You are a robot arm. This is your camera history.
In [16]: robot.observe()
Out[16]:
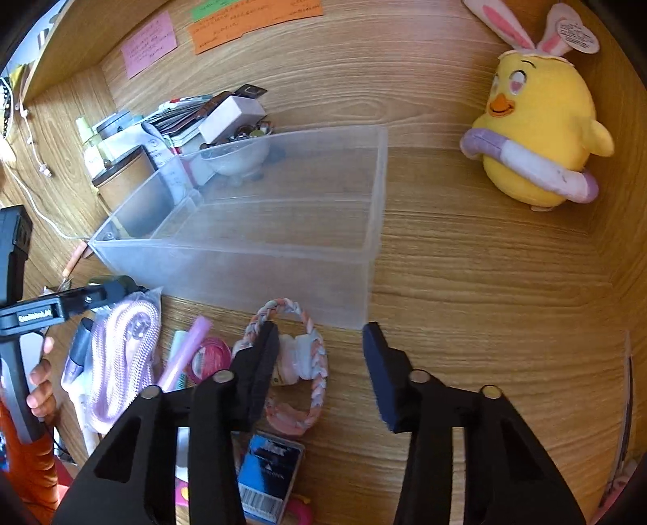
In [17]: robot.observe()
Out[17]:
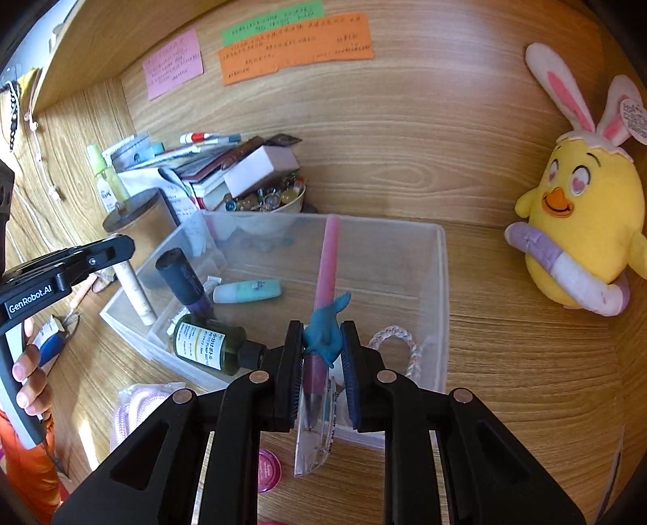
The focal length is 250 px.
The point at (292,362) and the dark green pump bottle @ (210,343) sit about 10.8cm from each other.
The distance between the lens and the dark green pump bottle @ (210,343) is 16.4cm.
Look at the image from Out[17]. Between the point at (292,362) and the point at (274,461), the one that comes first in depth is the point at (292,362).
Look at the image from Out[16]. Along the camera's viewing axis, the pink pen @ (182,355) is 12.5cm out.
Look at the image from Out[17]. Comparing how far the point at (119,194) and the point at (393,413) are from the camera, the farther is the point at (119,194).
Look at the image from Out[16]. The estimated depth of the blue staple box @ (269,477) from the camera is 8.8cm.
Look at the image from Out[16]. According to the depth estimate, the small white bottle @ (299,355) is 12.1cm from the camera.
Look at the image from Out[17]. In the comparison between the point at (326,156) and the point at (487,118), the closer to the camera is the point at (487,118).
